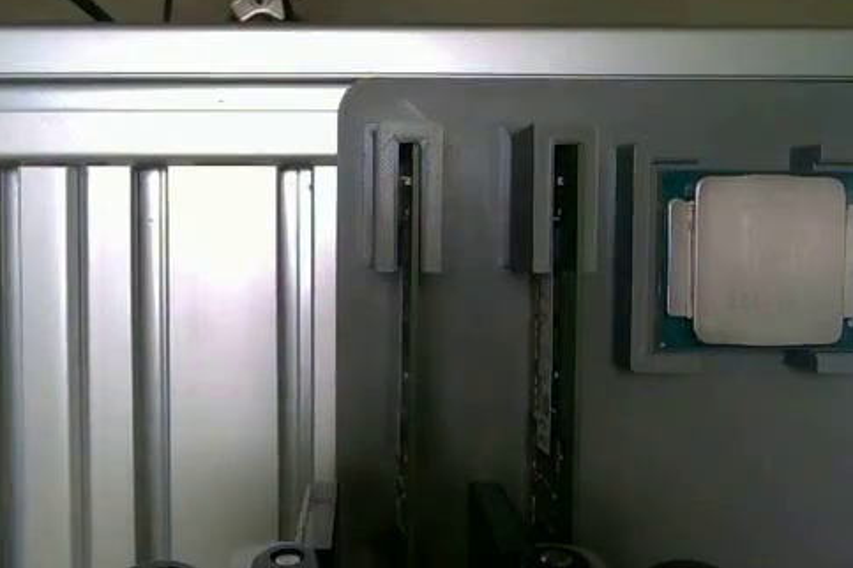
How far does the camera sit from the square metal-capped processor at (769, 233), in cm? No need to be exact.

Approximately 17 centimetres.

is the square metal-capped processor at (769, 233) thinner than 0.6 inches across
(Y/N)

N.

